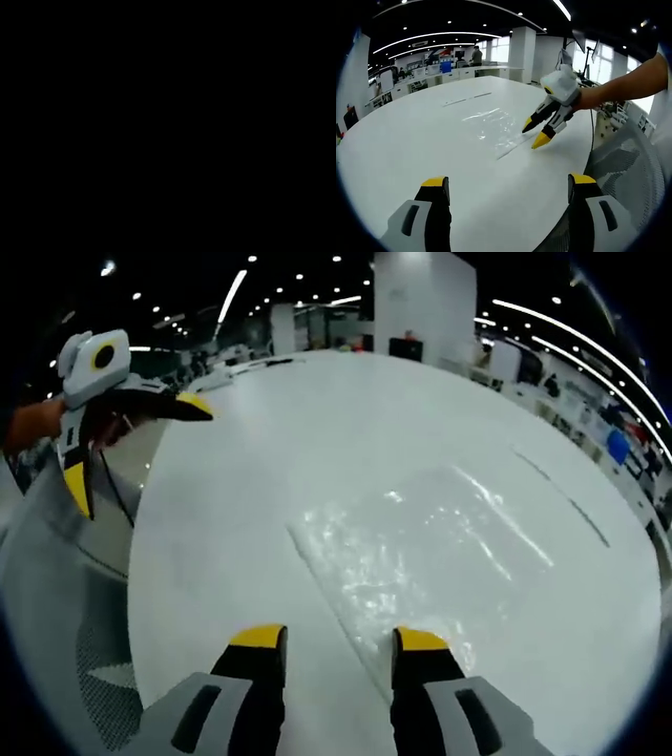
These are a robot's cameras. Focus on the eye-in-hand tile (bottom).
closest between the point at (393,537) and the white table at (263,451): point at (393,537)
Euclidean distance the white table at (263,451) to the point at (393,537) (centimeters): 19.8
the point at (238,444) depth value (centimeters): 28.9
